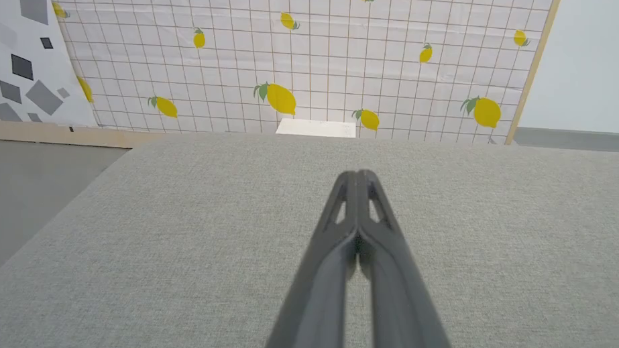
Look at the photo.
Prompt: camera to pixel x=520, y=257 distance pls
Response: The camera is 26.2 centimetres from pixel x=520, y=257.

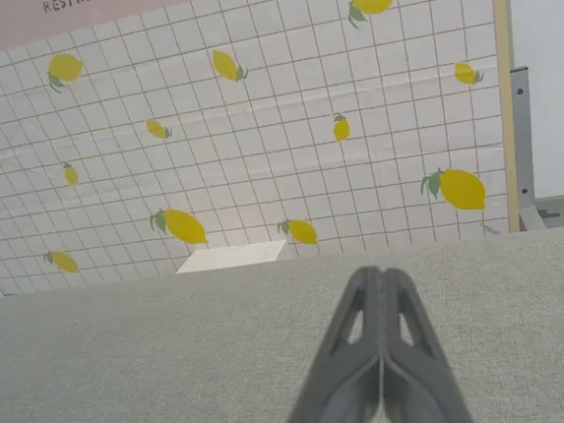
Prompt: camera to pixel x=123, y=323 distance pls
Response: The camera is 44.2 centimetres from pixel x=123, y=323.

